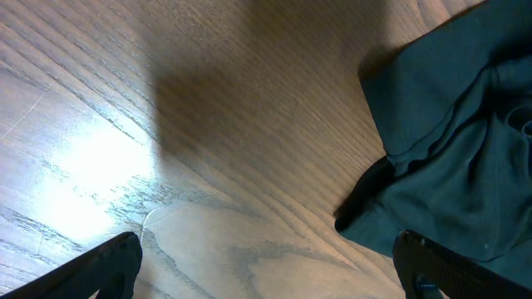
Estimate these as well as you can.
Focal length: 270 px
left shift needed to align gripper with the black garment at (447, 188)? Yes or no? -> No.
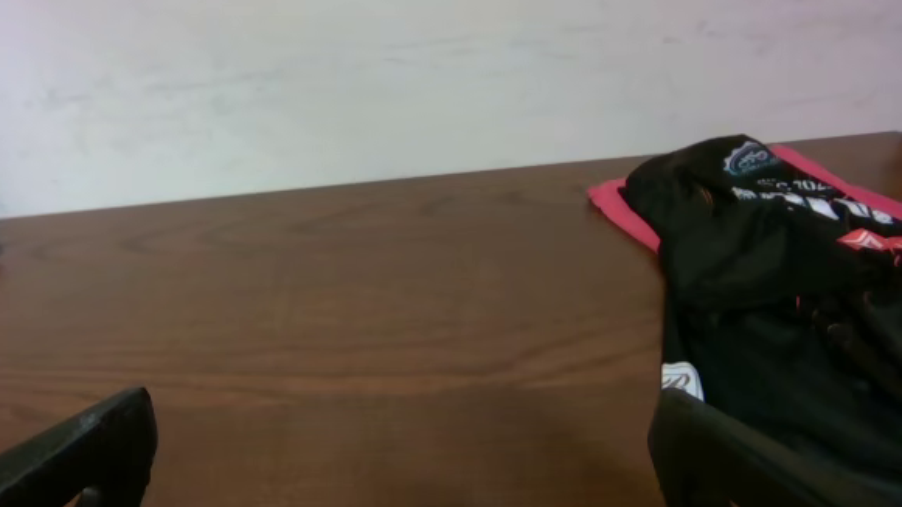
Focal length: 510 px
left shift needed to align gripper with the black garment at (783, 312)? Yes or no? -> No.
